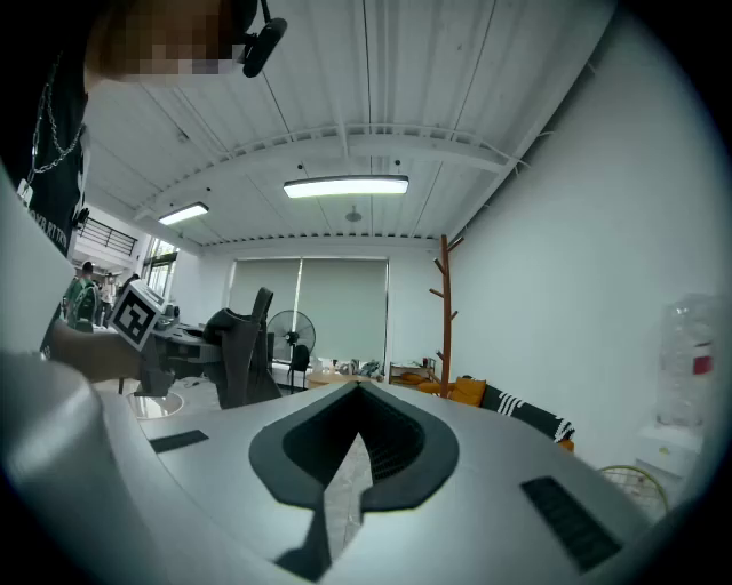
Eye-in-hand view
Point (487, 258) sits 1.81 m from the camera.
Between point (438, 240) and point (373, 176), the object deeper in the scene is point (438, 240).
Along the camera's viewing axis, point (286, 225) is 2.70 m out.
